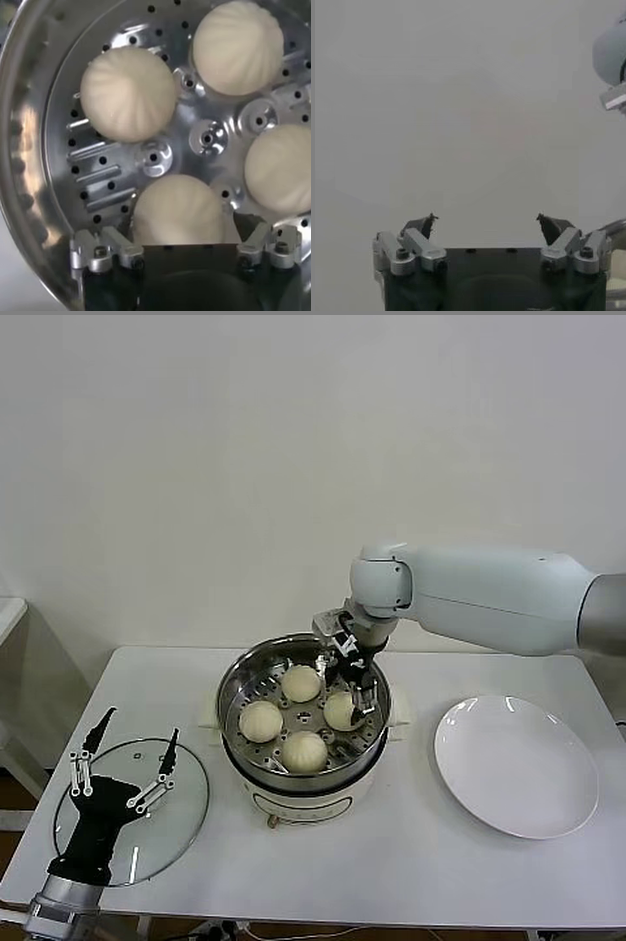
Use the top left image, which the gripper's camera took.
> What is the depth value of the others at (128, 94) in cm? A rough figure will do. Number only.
20
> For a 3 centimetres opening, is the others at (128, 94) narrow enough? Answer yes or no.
no
